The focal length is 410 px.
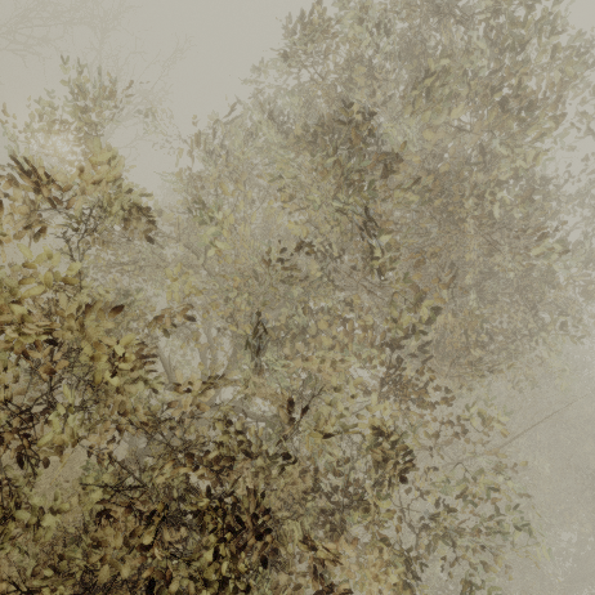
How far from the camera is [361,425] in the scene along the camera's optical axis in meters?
4.33

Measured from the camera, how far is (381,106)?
5513mm

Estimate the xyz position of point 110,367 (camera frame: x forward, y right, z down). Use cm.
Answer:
(369, -175, 66)

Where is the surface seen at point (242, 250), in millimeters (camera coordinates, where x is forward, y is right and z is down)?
(9750, -1325, -1080)

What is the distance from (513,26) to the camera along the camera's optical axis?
4256 millimetres

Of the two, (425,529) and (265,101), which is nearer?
(425,529)

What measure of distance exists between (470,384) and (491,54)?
584 centimetres

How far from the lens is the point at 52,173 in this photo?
5.89 metres

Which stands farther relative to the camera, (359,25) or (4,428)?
(359,25)

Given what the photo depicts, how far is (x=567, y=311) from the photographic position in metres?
7.74

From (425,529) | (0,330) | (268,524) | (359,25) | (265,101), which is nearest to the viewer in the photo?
(0,330)

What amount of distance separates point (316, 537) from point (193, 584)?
3210 millimetres

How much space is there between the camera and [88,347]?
118 inches

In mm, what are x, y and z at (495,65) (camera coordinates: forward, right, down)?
(5340, 2356, -2778)

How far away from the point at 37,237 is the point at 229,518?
8.46 ft

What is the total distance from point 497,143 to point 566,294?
3.85 meters

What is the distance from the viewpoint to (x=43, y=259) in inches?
113

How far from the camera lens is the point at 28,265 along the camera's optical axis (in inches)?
112

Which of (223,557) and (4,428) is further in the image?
(4,428)

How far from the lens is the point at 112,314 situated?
2.99 meters

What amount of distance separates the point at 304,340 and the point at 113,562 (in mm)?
4135

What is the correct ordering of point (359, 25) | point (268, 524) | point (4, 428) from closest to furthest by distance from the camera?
point (4, 428) → point (268, 524) → point (359, 25)

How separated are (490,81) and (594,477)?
484 inches
